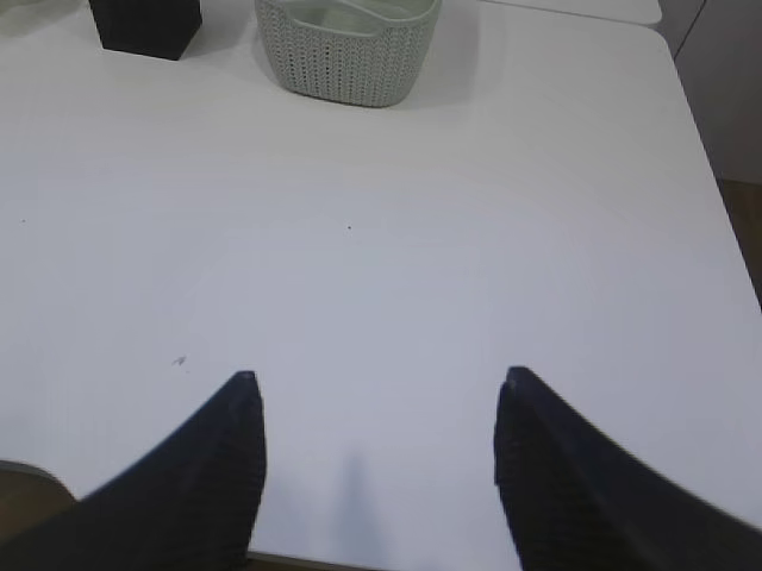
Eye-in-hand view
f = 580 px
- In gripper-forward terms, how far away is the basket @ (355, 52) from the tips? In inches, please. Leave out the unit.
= 15.6
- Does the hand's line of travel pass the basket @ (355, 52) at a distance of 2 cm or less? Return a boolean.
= false
